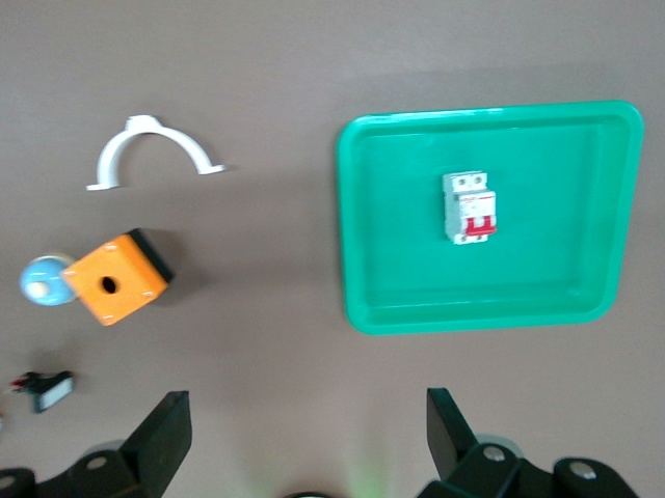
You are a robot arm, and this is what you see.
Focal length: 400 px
> Could you tell me the side and height adjustment to line the gripper up with the green tray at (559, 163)? Measure in inches.
Correction is 10.9 inches to the right and 5.0 inches up.
> Could you tell me the side and height adjustment to line the gripper up with the circuit breaker at (470, 199)? Measure in inches.
Correction is 6.2 inches to the right and 3.3 inches up.
> What's the camera's distance to the green tray? Measure in inches.
18.4 inches.
> how far do I still have to push forward to be even with the circuit breaker at (470, 199)
Measure in inches.
10.7 inches from the fingertips.
